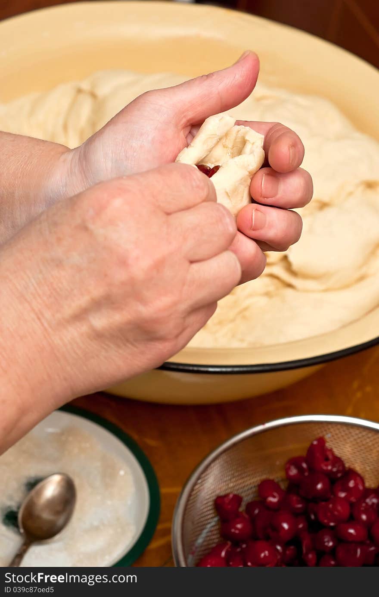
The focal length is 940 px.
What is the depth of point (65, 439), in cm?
64.8
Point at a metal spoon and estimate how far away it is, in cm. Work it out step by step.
Pixel: (45, 511)
Edge pixels: (11, 564), (67, 475)
Apparent size = sqrt((67 - 11)^2 + (564 - 475)^2) = 105 px
Actual size: about 6.8 cm
Distance = focal length * actual size / apparent size = 940 * 6.8 / 105 = 60.9 cm
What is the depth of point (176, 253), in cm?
46.0
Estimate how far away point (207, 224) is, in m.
0.469
